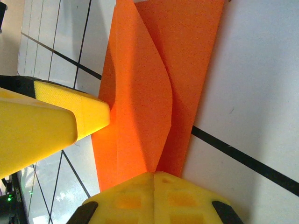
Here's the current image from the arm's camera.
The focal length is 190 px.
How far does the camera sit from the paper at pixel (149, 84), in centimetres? 10.2 centimetres
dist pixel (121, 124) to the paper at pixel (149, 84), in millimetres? 34 millimetres
